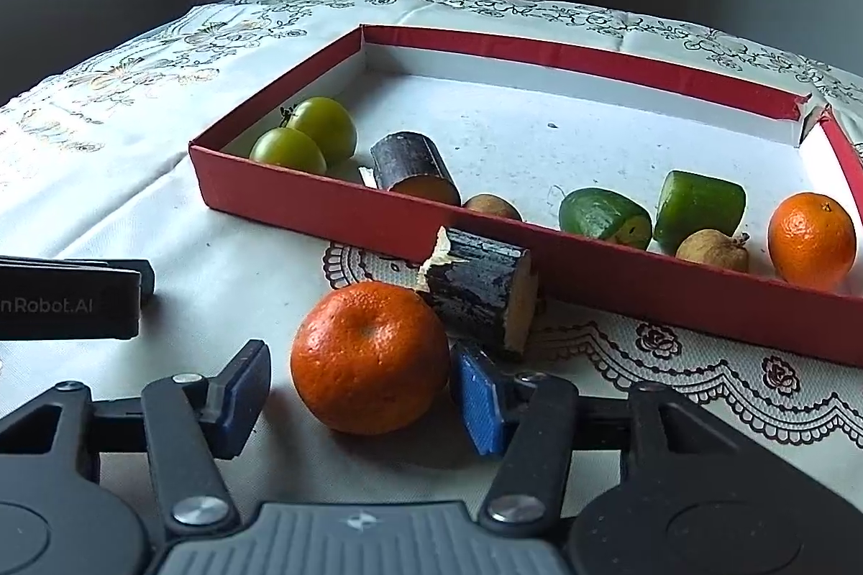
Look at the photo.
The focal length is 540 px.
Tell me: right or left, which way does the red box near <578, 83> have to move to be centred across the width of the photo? left
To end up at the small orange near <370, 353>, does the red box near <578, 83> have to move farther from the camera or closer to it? closer
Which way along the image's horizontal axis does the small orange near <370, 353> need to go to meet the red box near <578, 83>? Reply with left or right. right
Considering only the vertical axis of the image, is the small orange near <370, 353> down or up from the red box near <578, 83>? down
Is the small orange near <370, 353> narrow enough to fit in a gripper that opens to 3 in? Yes.
